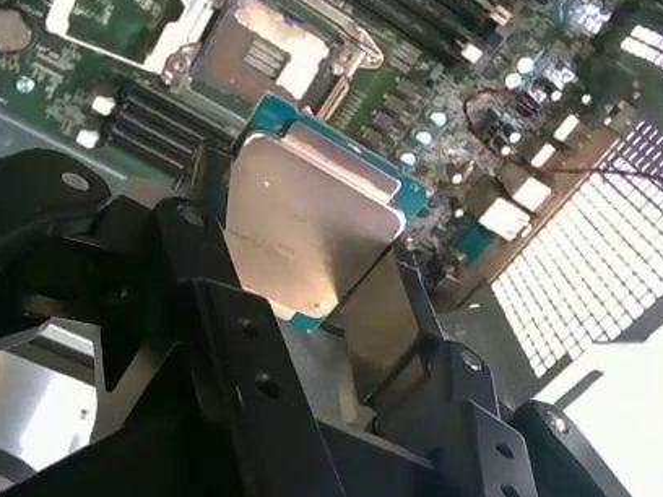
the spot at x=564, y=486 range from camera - 10.5 centimeters
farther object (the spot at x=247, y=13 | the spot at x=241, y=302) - the spot at x=247, y=13
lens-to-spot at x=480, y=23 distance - 31.0 centimeters
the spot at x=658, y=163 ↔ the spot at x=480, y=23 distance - 10.2 centimeters
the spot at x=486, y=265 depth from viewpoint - 36.5 centimeters
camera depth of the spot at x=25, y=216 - 8.8 centimeters
